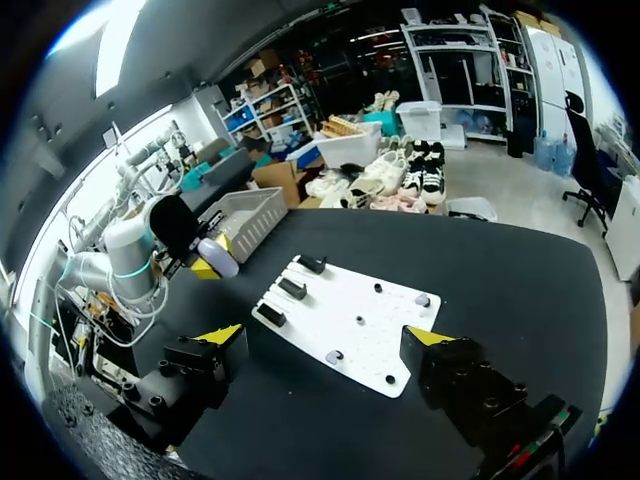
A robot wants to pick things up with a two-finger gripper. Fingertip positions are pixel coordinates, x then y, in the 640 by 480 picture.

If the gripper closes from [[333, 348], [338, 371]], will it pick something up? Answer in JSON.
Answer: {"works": true}

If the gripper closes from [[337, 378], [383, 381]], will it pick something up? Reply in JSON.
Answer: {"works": false, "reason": "misses"}

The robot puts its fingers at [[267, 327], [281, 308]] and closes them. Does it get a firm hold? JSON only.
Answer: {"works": true}

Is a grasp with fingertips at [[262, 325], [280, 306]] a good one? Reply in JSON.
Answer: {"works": true}

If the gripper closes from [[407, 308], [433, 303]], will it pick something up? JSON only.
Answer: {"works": true}

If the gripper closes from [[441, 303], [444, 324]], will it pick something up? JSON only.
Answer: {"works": false, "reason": "misses"}

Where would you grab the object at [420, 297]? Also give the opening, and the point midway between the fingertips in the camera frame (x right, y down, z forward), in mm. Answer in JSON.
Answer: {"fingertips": [[408, 294], [436, 318]], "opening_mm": 57, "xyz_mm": [137, 78, 267]}

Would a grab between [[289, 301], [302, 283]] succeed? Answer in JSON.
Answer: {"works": true}

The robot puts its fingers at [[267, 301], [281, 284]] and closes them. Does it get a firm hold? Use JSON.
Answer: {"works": false, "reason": "slips"}

